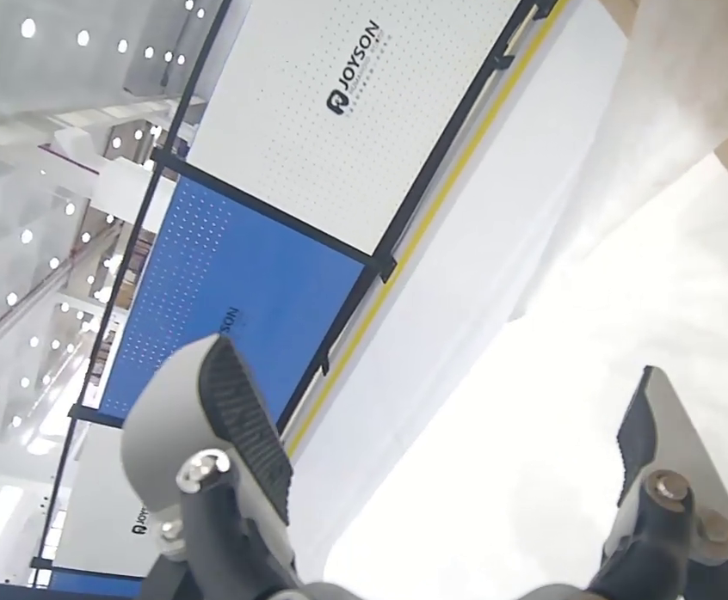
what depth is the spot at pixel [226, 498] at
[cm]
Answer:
Looking through the camera, the spot at pixel [226, 498] is about 7.8 cm away.
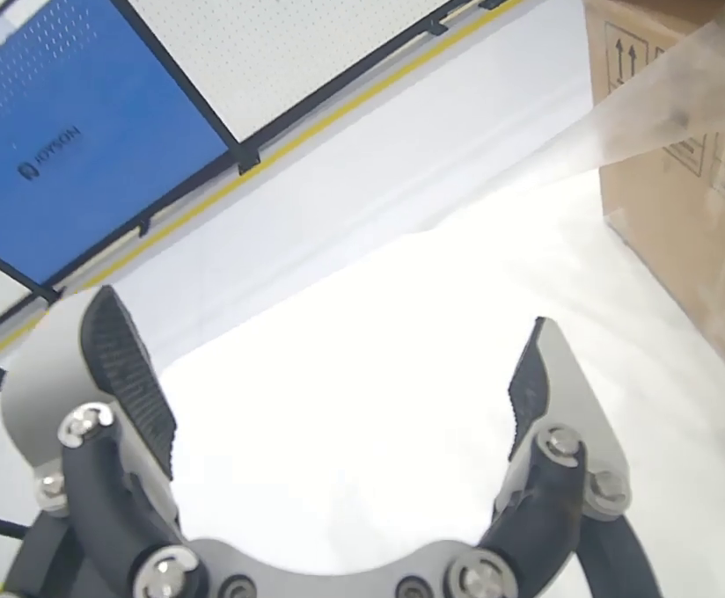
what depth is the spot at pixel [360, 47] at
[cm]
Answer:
Looking through the camera, the spot at pixel [360, 47] is about 207.5 cm away.
